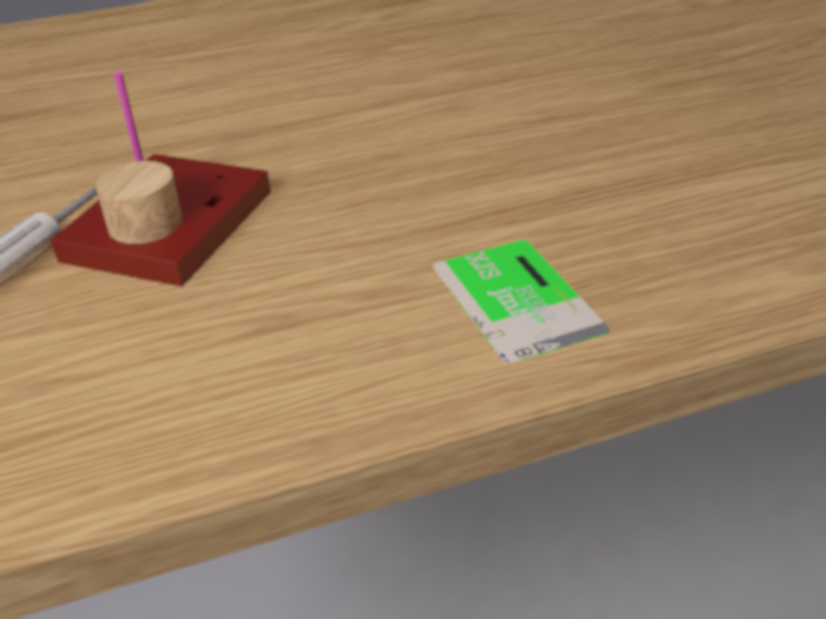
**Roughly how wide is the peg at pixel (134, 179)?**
~3.8 centimeters

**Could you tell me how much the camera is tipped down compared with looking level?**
~37 degrees

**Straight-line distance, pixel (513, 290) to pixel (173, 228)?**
~18.0 centimeters

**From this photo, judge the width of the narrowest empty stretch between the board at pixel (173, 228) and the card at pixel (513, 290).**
~11.6 centimeters

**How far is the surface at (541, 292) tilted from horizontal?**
~0 degrees

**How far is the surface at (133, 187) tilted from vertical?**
~90 degrees

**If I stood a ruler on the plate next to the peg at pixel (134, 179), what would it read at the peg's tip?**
~2.7 centimeters

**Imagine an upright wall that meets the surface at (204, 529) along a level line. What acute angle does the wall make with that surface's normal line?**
~90 degrees

